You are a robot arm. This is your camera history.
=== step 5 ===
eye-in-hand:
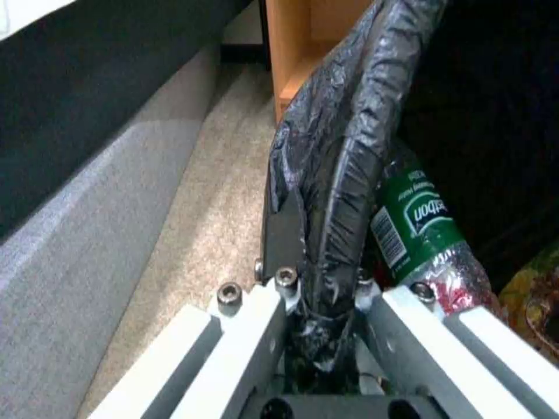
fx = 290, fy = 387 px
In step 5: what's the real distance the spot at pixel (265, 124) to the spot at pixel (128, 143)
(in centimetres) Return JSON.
{"estimate_cm": 37.5}
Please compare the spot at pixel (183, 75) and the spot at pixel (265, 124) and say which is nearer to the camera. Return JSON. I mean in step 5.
{"estimate": "spot at pixel (183, 75)"}
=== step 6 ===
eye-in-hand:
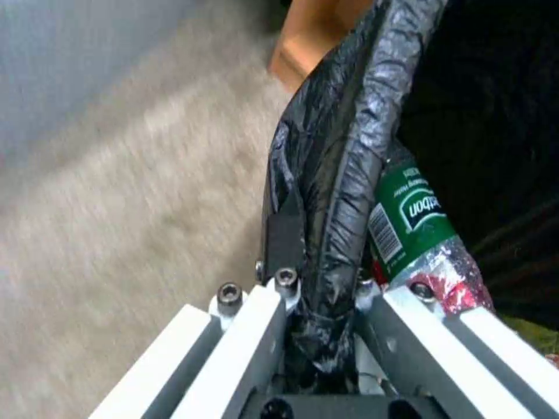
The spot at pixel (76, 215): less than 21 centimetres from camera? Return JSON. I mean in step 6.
{"estimate": false}
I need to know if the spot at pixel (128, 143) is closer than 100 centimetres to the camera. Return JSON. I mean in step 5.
{"estimate": true}
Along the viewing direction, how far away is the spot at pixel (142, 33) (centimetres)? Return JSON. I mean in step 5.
{"estimate_cm": 38.6}
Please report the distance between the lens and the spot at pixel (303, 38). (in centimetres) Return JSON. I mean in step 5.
{"estimate_cm": 77.7}
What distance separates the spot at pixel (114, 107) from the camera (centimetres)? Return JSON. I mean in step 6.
{"estimate_cm": 46.5}
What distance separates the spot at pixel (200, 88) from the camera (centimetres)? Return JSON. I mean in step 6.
{"estimate_cm": 57.7}
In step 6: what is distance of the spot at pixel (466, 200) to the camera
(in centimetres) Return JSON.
{"estimate_cm": 22.7}
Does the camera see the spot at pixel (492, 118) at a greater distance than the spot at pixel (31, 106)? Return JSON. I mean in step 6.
{"estimate": false}
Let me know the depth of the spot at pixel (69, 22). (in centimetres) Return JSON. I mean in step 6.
{"estimate_cm": 32.6}
